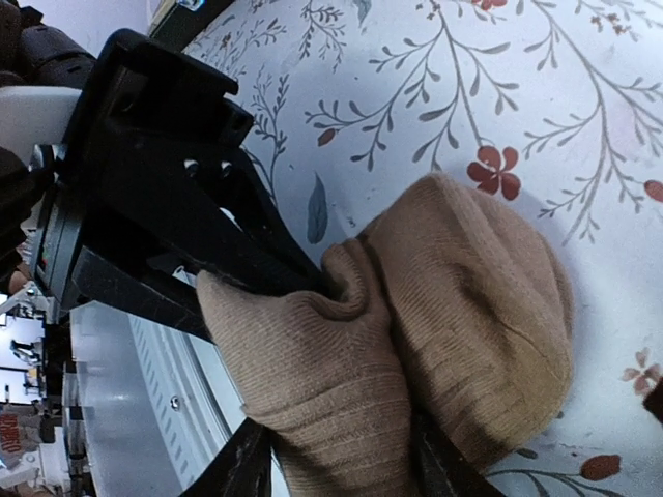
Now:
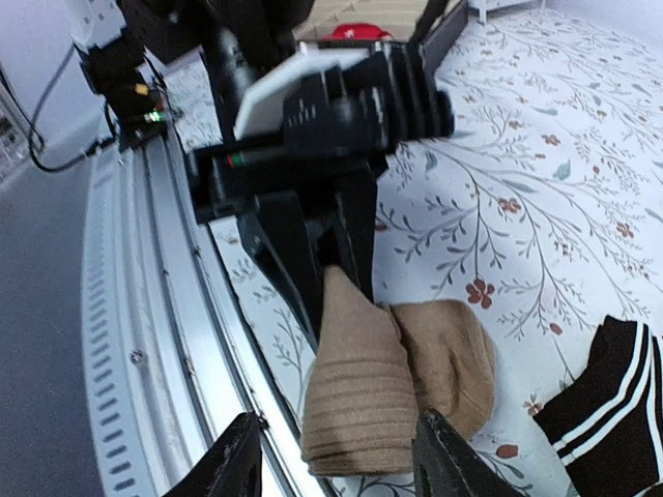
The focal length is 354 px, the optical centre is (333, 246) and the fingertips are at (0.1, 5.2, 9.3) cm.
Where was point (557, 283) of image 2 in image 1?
[629, 92]
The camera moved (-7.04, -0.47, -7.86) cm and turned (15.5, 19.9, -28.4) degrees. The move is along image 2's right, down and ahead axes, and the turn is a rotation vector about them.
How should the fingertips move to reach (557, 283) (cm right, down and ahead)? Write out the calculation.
Same point in image 1: (629, 92)
Lens distortion: too large to triangulate
Estimated depth ≈ 17.6 cm
Right of the camera ≈ 13.0 cm
Down from the camera ≈ 2.2 cm
Offset = (right, down, depth) - fingertips = (13.0, 2.2, 17.6) - (0.1, 5.2, 9.3) = (12.9, -3.0, 8.3) cm
Is that point where the fingertips would close? no
